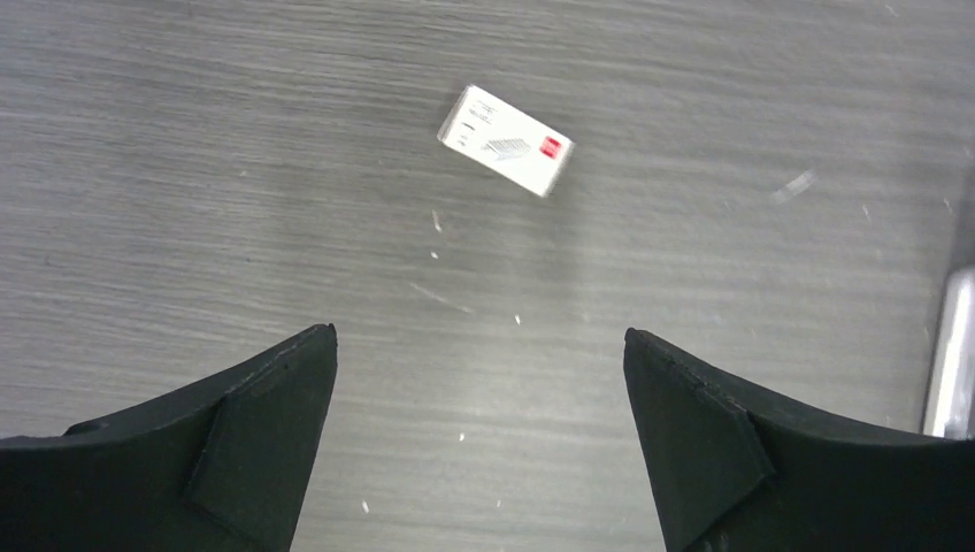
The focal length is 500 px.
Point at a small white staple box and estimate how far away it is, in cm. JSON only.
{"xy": [489, 131], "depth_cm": 23.4}
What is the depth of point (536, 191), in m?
0.24
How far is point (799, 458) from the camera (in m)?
0.07
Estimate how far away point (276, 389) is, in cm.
10.6
